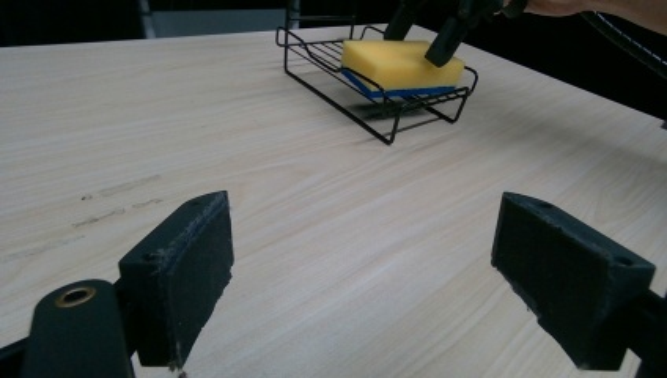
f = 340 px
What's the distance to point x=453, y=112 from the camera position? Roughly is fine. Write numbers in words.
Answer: Forty-one centimetres
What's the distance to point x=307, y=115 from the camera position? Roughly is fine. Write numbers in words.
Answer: Thirty-six centimetres
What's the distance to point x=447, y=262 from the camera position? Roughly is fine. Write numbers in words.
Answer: Twenty-three centimetres
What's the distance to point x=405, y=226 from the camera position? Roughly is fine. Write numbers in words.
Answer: Twenty-five centimetres
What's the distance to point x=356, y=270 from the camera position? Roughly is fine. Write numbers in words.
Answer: Twenty-two centimetres
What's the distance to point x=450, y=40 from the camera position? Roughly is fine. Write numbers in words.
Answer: Thirty-one centimetres
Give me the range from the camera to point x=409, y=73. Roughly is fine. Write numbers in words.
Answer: Thirty-three centimetres
